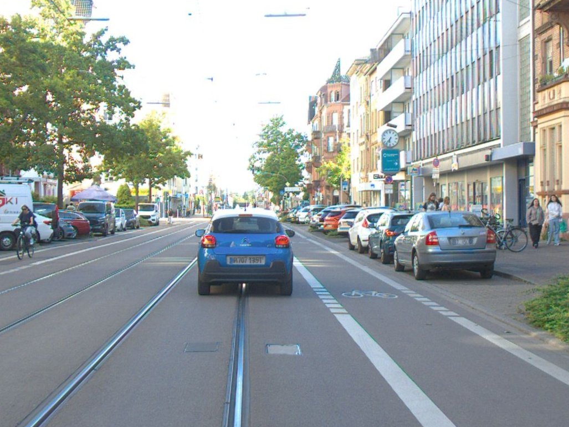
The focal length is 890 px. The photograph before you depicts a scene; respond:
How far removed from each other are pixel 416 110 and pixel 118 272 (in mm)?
47639

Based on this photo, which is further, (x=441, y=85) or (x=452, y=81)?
(x=441, y=85)

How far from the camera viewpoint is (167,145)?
76.9 m

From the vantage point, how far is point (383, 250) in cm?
2567

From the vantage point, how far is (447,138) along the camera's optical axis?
5688cm

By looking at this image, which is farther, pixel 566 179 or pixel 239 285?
pixel 566 179

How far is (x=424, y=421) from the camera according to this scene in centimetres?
666

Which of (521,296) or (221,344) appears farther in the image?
(521,296)

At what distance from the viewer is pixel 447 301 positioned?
15521 mm

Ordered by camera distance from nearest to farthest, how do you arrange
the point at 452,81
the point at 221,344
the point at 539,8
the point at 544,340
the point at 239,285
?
1. the point at 221,344
2. the point at 544,340
3. the point at 239,285
4. the point at 539,8
5. the point at 452,81

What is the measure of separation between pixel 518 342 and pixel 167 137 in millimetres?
67570

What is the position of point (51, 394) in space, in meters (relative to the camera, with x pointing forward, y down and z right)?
(7.44, 1.43, -1.94)

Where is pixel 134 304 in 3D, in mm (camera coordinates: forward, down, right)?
(14385, 1399, -2413)

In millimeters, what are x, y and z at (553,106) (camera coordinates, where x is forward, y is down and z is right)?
(32938, -3760, 9878)

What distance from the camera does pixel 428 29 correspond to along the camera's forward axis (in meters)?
61.8

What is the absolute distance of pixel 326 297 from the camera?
620 inches

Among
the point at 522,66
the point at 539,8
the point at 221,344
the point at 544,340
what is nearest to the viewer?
the point at 221,344

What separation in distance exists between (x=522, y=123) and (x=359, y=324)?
112 feet

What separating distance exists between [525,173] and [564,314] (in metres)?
32.4

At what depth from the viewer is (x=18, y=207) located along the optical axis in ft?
110

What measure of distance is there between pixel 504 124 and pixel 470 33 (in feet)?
27.5

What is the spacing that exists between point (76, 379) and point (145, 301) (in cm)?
680

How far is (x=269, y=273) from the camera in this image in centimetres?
1515
